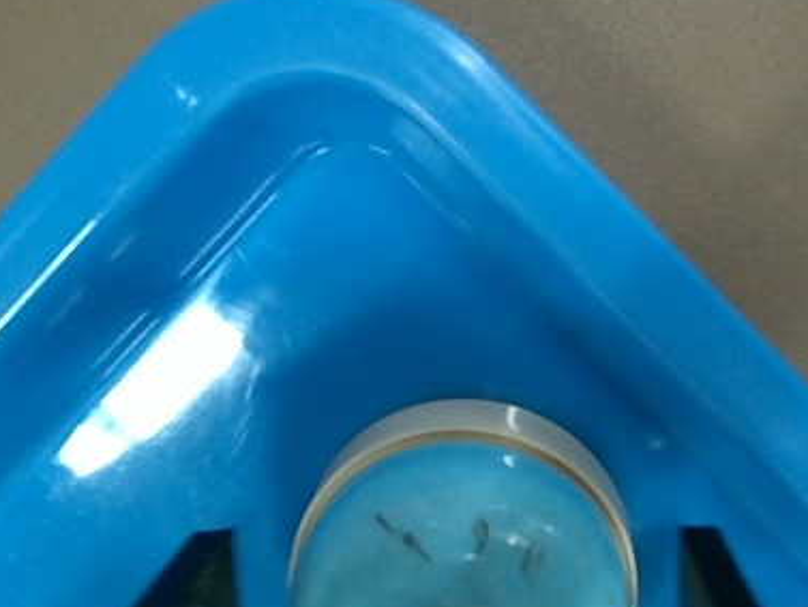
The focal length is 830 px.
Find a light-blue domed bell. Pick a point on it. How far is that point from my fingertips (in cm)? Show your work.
Where the fingertips would meet: pixel (456, 550), depth ~ 16.4 cm
Light-blue domed bell: pixel (464, 588), depth ~ 12.5 cm
Ahead = object depth - fingertip depth = 12.5 - 16.4 = -3.9 cm
Right of the fingertips ~ 0.4 cm
Down from the fingertips ~ -0.8 cm
Total distance = sqrt(ahead**2 + right**2 + down**2) = sqrt((-3.9)**2 + 0.4**2 + (-0.8)**2) = 4.0 cm
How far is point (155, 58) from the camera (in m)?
0.113
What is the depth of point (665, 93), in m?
0.149
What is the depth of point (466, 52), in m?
0.116
